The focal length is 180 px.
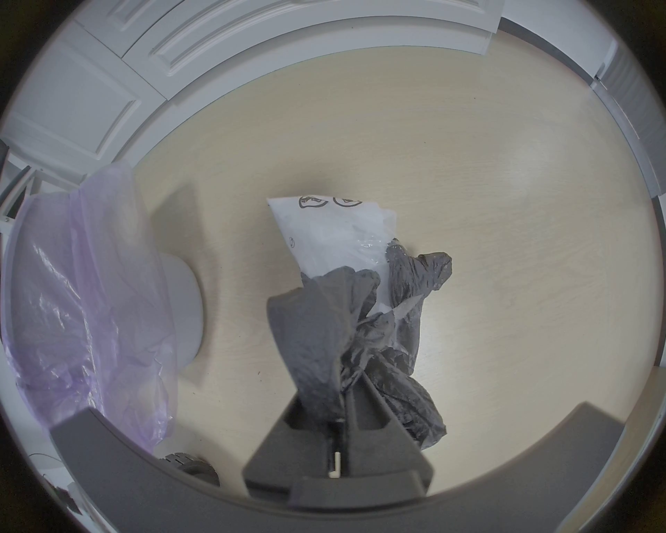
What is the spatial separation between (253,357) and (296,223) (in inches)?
6.84

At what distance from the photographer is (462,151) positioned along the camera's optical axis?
0.177 m

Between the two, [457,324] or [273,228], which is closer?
[457,324]

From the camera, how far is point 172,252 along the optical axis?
248 mm

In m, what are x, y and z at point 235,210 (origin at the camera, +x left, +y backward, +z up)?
(0.137, -0.227, 0.079)

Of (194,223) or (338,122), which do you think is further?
(194,223)

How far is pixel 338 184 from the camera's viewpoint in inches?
7.90

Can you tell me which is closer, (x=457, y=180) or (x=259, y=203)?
(x=457, y=180)

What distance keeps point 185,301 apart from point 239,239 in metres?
0.107

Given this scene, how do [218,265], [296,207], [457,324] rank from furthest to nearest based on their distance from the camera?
[218,265], [457,324], [296,207]

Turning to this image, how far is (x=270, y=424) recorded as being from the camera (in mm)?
180

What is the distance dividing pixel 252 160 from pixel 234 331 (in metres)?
0.244

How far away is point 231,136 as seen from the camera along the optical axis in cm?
25.3

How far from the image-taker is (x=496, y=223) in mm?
161

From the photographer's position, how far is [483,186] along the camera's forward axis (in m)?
0.168

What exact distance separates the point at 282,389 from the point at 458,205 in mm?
294

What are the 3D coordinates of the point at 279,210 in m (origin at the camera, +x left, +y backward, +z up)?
(0.041, -0.130, 0.043)

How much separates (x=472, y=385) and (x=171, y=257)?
1.347ft

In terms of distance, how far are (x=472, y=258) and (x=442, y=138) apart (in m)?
0.163

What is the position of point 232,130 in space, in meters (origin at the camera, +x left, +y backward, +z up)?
(0.185, -0.255, 0.252)

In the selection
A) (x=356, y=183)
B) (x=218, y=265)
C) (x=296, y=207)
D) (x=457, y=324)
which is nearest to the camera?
(x=296, y=207)

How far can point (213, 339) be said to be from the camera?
211 mm

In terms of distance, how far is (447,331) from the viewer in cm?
16.0
